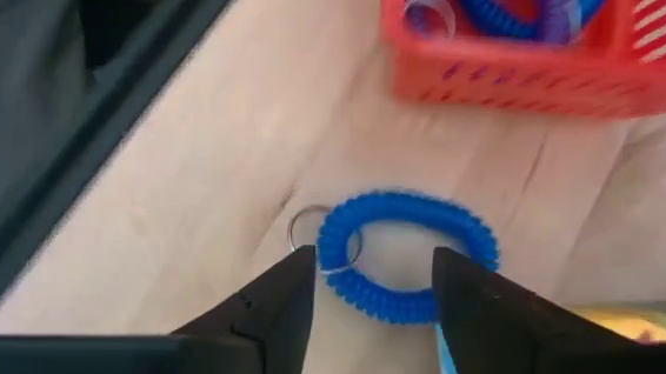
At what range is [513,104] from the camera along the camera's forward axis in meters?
0.127

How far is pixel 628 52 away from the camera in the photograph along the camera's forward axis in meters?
0.134

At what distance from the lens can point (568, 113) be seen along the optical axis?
0.137 metres

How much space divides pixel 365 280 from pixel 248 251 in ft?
0.130

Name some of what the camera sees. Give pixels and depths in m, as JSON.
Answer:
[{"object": "red basket", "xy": [525, 68], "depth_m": 0.092}, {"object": "wooden table", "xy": [207, 216], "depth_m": 0.128}]

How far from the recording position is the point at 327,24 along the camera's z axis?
141 millimetres

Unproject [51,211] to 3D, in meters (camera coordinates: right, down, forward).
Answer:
(-0.093, 0.008, 0.128)

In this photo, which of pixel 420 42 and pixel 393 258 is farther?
pixel 393 258

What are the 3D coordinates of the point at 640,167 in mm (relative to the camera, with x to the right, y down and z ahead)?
(115, -7, 137)

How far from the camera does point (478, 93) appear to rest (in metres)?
0.117

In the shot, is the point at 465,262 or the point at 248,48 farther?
the point at 248,48

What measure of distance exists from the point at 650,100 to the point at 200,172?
14.1cm

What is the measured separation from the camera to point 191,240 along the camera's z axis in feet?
0.417

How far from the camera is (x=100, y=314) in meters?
0.123

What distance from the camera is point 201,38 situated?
13.8 centimetres

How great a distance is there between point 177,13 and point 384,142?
0.087m

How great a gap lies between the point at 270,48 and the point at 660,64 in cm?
11.5
